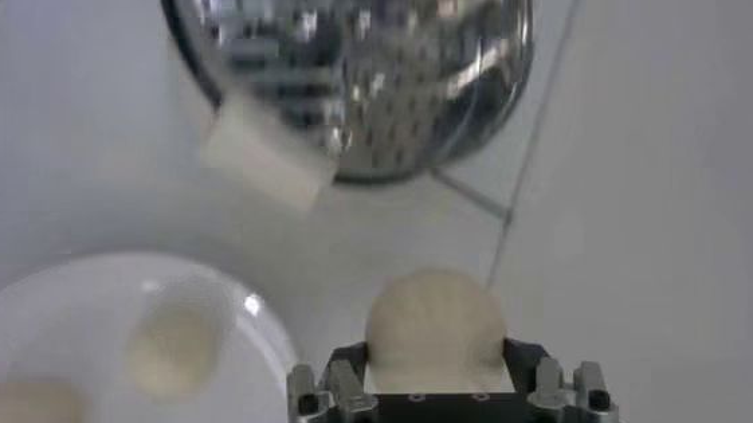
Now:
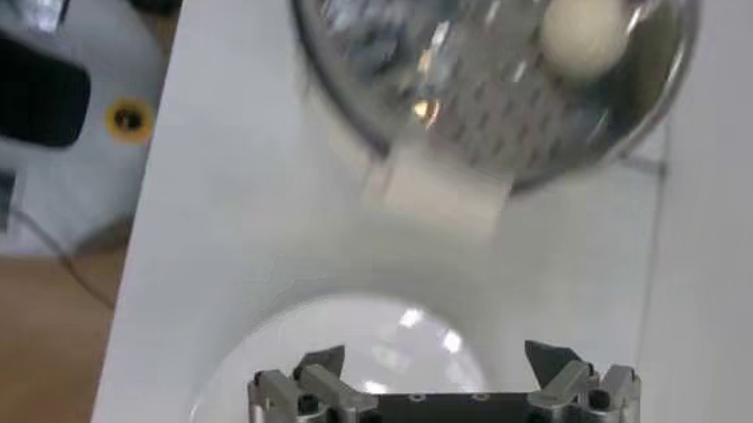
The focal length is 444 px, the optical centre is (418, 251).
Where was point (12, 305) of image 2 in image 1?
out of view
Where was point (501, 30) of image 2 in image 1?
[370, 40]
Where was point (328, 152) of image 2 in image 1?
[188, 115]
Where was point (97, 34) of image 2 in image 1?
out of view
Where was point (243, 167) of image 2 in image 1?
[85, 104]
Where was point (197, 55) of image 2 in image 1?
out of view
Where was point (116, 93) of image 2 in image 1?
out of view
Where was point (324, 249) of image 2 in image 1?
[159, 209]
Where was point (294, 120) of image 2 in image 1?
[158, 74]
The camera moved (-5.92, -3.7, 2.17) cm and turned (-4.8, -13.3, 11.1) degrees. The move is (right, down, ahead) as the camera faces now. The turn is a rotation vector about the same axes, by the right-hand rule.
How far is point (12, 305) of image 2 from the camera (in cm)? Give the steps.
Match in image 1: out of view, so can't triangulate
Depth by eye ≈ 95.9 cm
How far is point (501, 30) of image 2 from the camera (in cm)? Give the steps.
Match in image 1: (370, 40)
Lens distortion: small
With the camera's turn undone = (370, 40) rotated by (4.8, 13.3, -11.1) degrees = (428, -2)
Disparity in x = 428 − 501 = -73 px
Pixels from centre = 428 − 418 = 10 px
Depth = (focal length × move right − pixels from centre × move ahead) ÷ disparity = (444 × (-5.92) − 10 × 2.17) ÷ (-73) = (-2628.48 − 21.7) ÷ (-73) = -2650.18 ÷ (-73) = 36.3 cm
